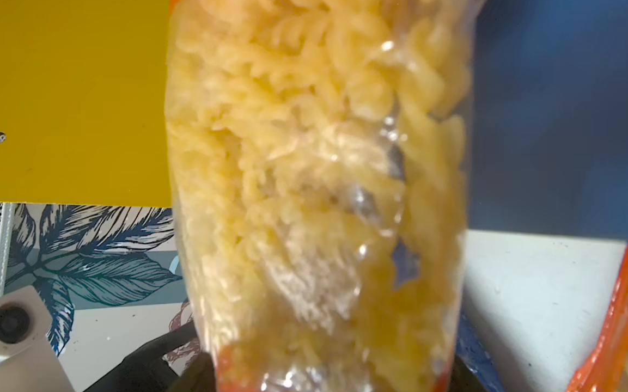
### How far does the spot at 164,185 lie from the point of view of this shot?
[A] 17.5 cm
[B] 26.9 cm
[B] 26.9 cm

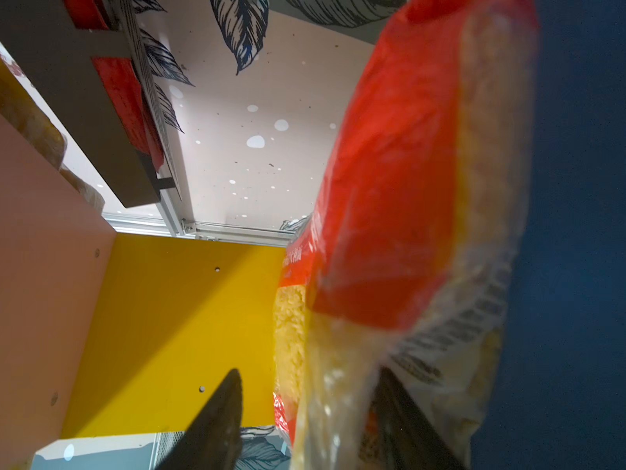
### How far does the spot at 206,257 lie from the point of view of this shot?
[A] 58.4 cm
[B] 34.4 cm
[B] 34.4 cm

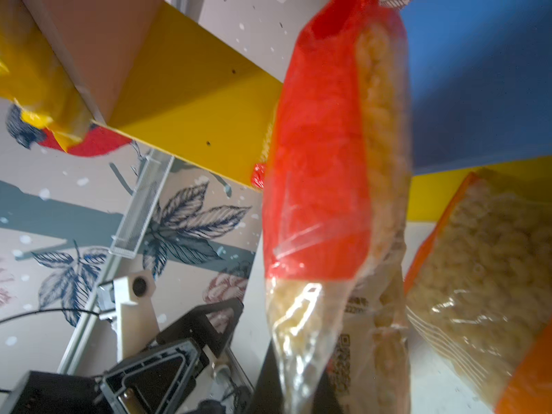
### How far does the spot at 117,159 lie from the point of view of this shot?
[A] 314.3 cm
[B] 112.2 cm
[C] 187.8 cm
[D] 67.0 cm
[D] 67.0 cm

